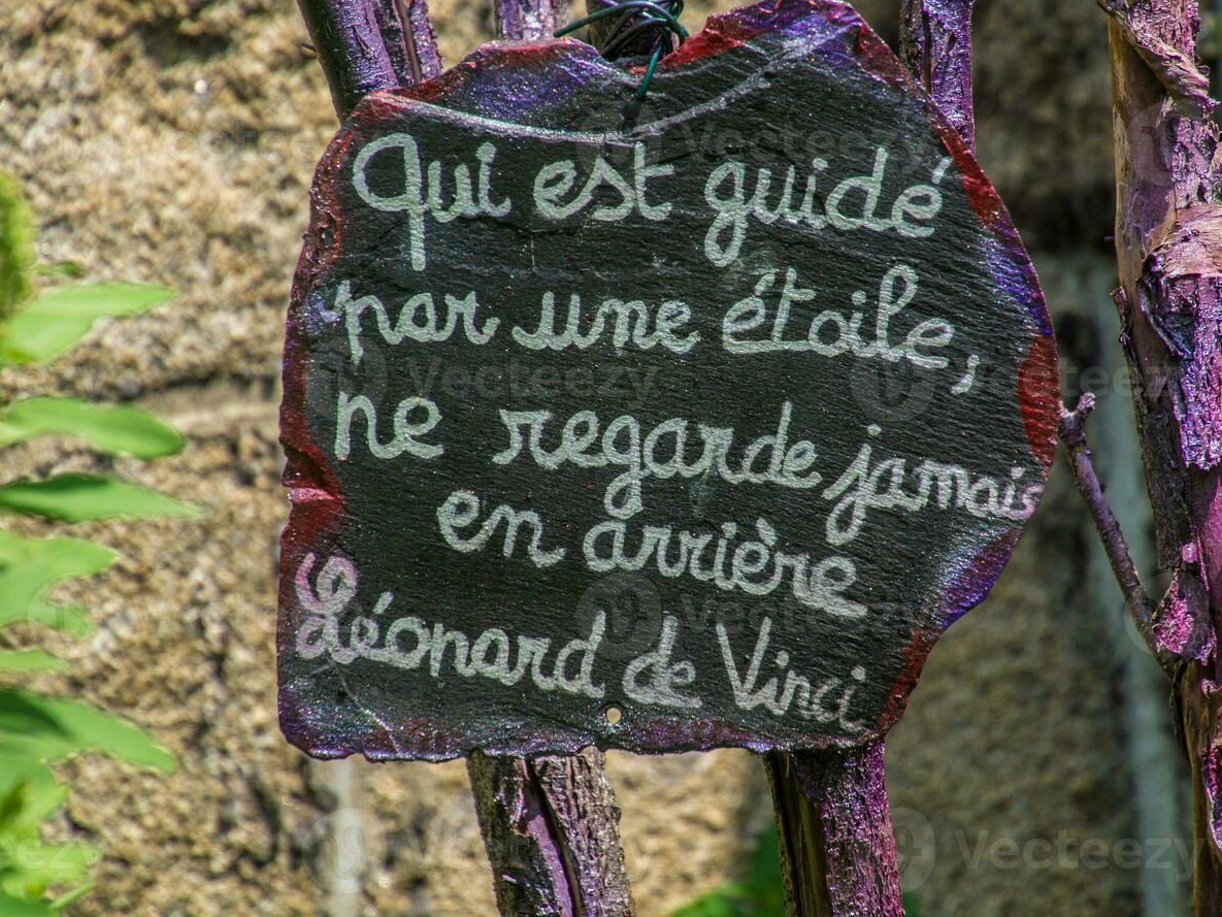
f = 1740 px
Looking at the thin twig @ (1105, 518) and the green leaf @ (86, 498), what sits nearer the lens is the green leaf.
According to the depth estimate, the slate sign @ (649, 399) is fifty-nine centimetres from the camera.
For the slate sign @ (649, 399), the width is twenty-seven centimetres.
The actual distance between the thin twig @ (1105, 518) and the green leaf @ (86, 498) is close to thirty-six centimetres.
